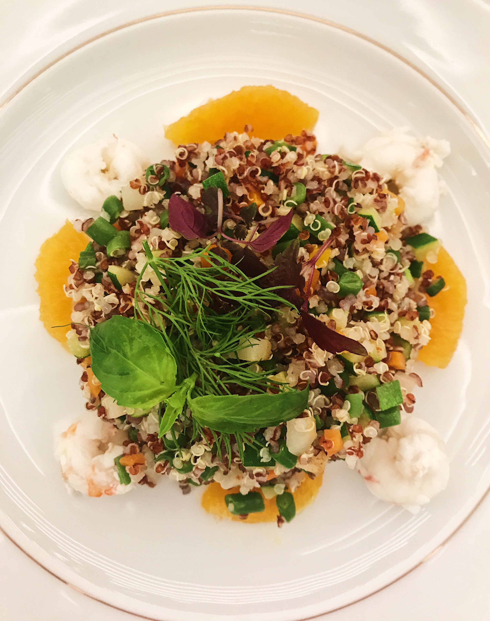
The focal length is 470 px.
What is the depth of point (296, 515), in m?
0.19
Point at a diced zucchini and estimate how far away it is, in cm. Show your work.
Position in the image: (423, 245)
Endpoints: (406, 243), (439, 247)
Span in the image = sqrt((439 - 406)**2 + (247 - 243)**2) = 33 px
True span ~ 1.3 cm
Depth = focal length * true span / span in the image = 470 * 1.3 / 33 = 18.5 cm
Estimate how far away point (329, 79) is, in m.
0.20
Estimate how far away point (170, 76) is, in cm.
20.1
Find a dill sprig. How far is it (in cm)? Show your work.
Position in the image: (209, 327)
Endpoints: (183, 256), (243, 458)
Span in the image = sqrt((243 - 183)**2 + (458 - 256)**2) = 211 px
True span ~ 6.6 cm
Depth = focal length * true span / span in the image = 470 * 6.6 / 211 = 14.7 cm
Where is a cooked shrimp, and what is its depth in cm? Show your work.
Position in the image: (408, 169)
Endpoints: (380, 135), (437, 206)
Span in the image = sqrt((437 - 380)**2 + (206 - 135)**2) = 91 px
True span ~ 3.6 cm
Depth = focal length * true span / span in the image = 470 * 3.6 / 91 = 18.6 cm
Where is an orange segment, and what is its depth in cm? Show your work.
Position in the image: (242, 113)
Endpoints: (165, 128), (314, 108)
Span in the image = sqrt((314 - 165)**2 + (128 - 108)**2) = 150 px
True span ~ 6.0 cm
Depth = focal length * true span / span in the image = 470 * 6.0 / 150 = 18.8 cm
